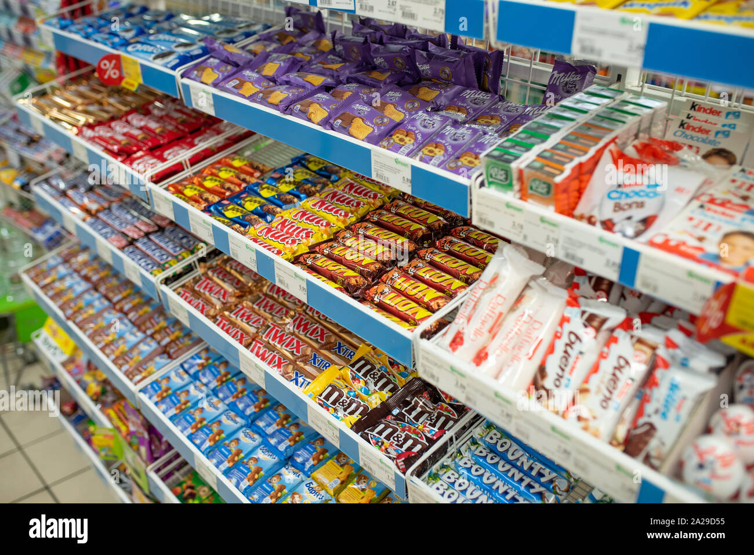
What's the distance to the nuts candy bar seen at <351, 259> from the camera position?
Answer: The scene depth at the nuts candy bar seen at <351, 259> is 104.9 centimetres.
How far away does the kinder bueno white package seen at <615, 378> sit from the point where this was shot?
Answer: The kinder bueno white package seen at <615, 378> sits 76.7 centimetres from the camera.
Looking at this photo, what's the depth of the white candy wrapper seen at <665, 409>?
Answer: The z-distance from the camera to the white candy wrapper seen at <665, 409> is 72.1 centimetres.
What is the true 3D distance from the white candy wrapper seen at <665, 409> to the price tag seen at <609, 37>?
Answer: Taking depth into account, the white candy wrapper seen at <665, 409> and the price tag seen at <609, 37> are 31.3 centimetres apart.
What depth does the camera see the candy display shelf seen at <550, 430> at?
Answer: From where the picture was taken, the candy display shelf seen at <550, 430> is about 73.7 centimetres away.
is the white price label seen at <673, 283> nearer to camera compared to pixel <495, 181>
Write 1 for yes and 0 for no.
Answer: 1
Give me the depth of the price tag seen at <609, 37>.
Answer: The range from the camera to the price tag seen at <609, 37> is 68.3 centimetres.
